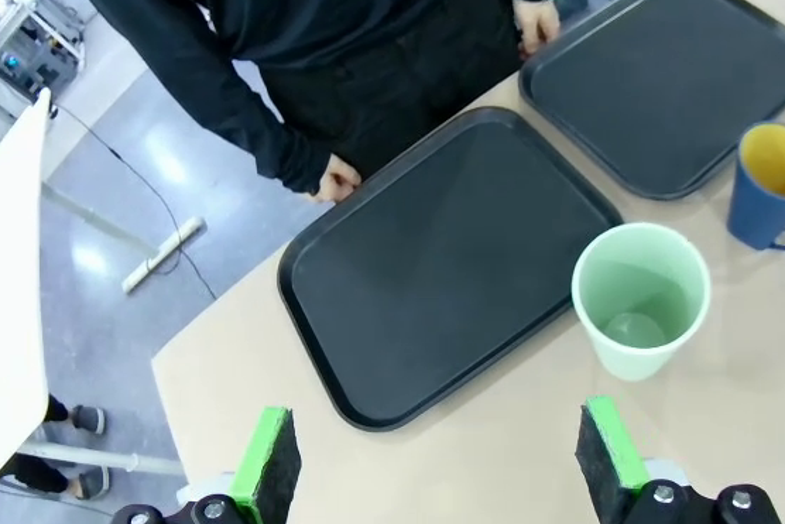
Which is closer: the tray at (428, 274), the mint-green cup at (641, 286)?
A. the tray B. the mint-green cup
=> B.
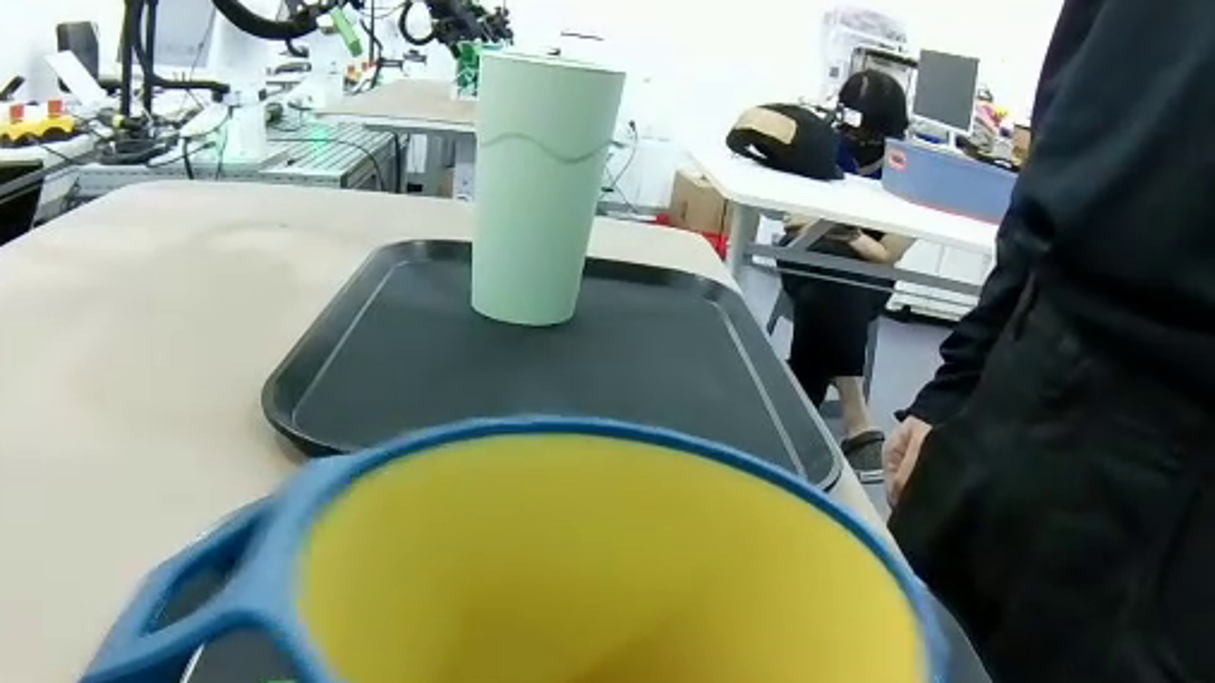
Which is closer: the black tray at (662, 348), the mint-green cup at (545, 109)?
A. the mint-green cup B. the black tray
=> A.
